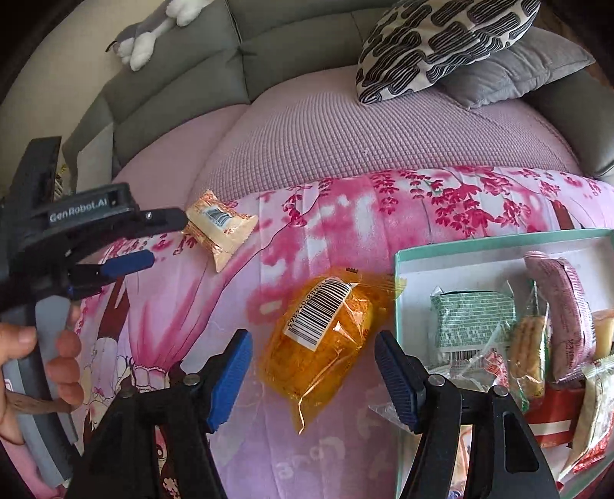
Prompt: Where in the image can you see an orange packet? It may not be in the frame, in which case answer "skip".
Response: column 322, row 346

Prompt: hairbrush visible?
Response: Nope.

